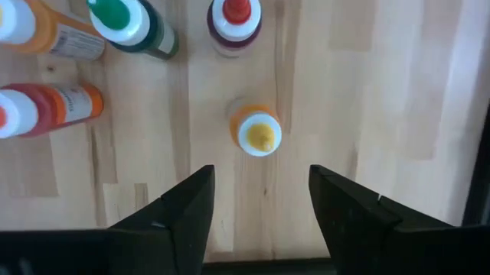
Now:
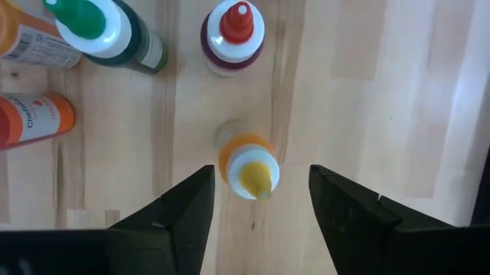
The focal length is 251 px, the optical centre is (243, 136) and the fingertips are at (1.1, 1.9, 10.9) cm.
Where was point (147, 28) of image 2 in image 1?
[161, 17]
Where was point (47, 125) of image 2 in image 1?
[83, 109]
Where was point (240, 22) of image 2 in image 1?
[240, 3]
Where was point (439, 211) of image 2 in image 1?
[439, 171]
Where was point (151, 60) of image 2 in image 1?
[166, 46]
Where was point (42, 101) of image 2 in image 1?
[77, 89]
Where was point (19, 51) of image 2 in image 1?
[59, 46]
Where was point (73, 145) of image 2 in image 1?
[103, 127]
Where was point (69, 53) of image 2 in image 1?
[94, 46]
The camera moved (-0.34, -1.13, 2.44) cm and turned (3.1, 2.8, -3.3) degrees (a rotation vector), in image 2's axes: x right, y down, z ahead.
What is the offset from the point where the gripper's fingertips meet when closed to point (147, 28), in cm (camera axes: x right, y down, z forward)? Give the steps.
In image 1: (161, 17)
Lens distortion: small
With the camera's turn undone = (161, 17) rotated by (-3.1, -2.8, 3.3) degrees = (156, 27)
Shift in x = 156 - 147 = 9 px, too small to triangulate
Depth ≈ 14.5 cm
Right of the camera = (x - centre x) * depth / focal length = (147 - 243) * 14.5 / 251 = -5.5 cm
Down from the camera = (y - centre y) * depth / focal length = (28 - 136) * 14.5 / 251 = -6.2 cm
Offset = (right, down, depth) - fingertips = (-5.5, -6.2, 14.5) - (1.1, 1.9, 10.9) = (-6.6, -8.1, 3.6) cm
Is that point where the fingertips would close? no
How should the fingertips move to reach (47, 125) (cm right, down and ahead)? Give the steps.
In image 1: (83, 109)
Lens distortion: small
With the camera's turn undone = (83, 109) rotated by (-3.1, -2.8, 3.3) degrees = (68, 112)
Shift in x = 68 - 47 = 21 px
Pixels from centre = 68 - 243 = -175 px
Depth = (focal length * move right - pixels from centre * move ahead) / shift = (251 * (-0.34) - (-175) * 2.44) / 21 = (-85.34 - (-427)) / 21 = 341.66 / 21 = 16.3 cm
Right of the camera ≈ -12.9 cm
Down from the camera ≈ -0.7 cm
Offset = (right, down, depth) - fingertips = (-12.9, -0.7, 16.3) - (1.1, 1.9, 10.9) = (-14.0, -2.6, 5.4) cm
Is that point where the fingertips would close? no
